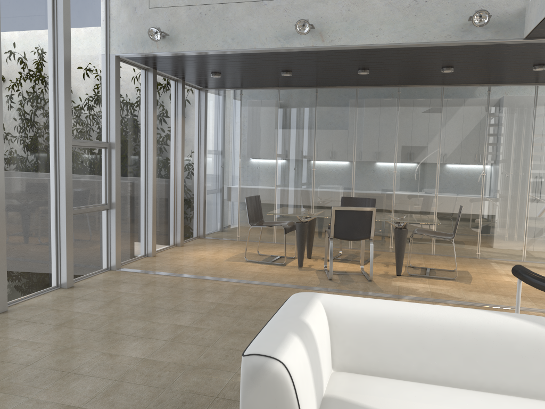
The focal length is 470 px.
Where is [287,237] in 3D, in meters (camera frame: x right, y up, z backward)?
(0.27, -0.58, -8.26)

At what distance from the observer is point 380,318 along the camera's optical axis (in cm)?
242

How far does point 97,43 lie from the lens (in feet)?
18.4

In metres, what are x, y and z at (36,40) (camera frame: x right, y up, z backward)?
(-2.35, 1.63, -4.71)

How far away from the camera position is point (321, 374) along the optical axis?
2168mm

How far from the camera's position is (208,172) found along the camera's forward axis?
8567mm

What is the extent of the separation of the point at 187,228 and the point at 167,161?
137 centimetres

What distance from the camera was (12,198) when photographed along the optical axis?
451 cm

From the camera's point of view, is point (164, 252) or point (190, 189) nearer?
point (164, 252)

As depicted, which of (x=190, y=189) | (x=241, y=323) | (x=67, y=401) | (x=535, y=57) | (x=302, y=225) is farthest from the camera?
(x=190, y=189)

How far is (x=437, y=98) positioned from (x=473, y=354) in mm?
5919

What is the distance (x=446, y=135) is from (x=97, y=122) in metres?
5.16

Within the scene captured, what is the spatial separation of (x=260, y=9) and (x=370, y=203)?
3328 mm

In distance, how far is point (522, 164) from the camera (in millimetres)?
7188

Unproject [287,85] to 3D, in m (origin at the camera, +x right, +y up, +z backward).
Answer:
(0.25, 1.96, -7.79)

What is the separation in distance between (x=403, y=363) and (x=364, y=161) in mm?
5723

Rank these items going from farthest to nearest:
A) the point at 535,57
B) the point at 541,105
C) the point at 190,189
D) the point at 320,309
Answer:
the point at 190,189 → the point at 541,105 → the point at 535,57 → the point at 320,309

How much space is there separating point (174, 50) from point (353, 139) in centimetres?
346

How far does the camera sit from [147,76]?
668 cm

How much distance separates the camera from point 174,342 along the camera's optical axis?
3725 millimetres

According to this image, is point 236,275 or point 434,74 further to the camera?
point 434,74

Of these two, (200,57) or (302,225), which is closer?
(200,57)

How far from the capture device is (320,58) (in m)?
5.72
